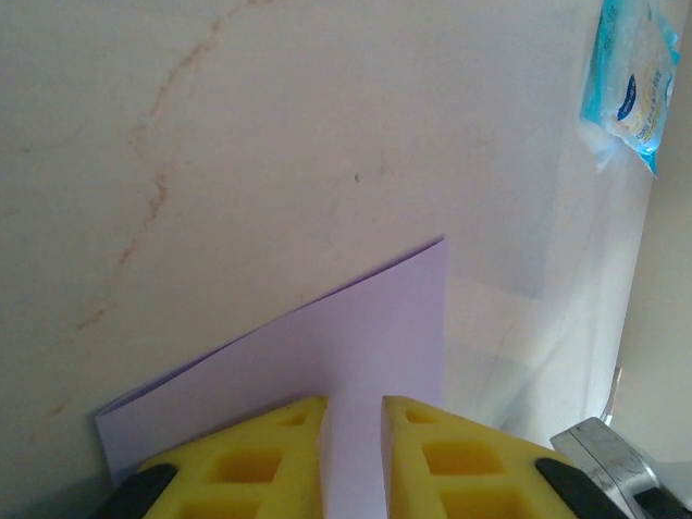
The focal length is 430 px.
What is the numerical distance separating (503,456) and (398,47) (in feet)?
0.272

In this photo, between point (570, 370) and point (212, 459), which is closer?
point (212, 459)

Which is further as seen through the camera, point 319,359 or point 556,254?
point 556,254

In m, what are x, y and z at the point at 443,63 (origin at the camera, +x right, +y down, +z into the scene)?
(0.025, -0.050, 0.108)

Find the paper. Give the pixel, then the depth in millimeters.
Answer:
(325, 346), 95 millimeters

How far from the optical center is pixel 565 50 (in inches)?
6.86

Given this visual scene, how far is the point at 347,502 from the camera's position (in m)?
0.115

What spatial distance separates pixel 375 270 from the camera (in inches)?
4.09

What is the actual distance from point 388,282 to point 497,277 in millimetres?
75

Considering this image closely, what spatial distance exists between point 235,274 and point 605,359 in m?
0.496

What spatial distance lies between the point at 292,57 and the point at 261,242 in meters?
0.032

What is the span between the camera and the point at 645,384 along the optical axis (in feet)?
1.965

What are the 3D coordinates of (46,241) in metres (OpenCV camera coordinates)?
(-0.036, -0.002, 0.051)

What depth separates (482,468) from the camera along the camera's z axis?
0.071 meters

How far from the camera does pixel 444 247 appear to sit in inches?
5.03

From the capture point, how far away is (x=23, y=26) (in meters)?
0.045

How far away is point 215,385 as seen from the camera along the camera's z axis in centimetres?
7.4

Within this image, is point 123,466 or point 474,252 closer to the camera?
point 123,466
